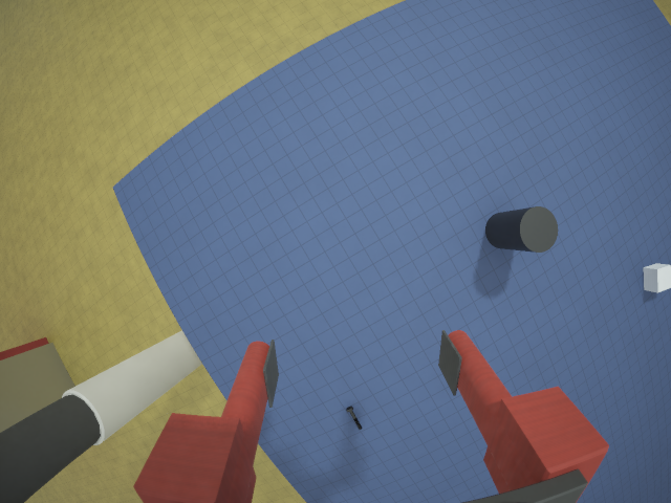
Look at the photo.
Input: The cube @ [657, 278], relative to the gripper: left side or right side?
Output: right
Input: Distance from the end of the fingers to the cylinder @ [522, 230], please.
Output: 7.1 in
Input: Along the hand's own axes, what displacement gets it to the spot at [337, 379]?
Output: 0.2 in to the left, 5.5 in down and 6.8 in forward
Input: gripper has to go right for the spot at [468, 497]?
Output: yes
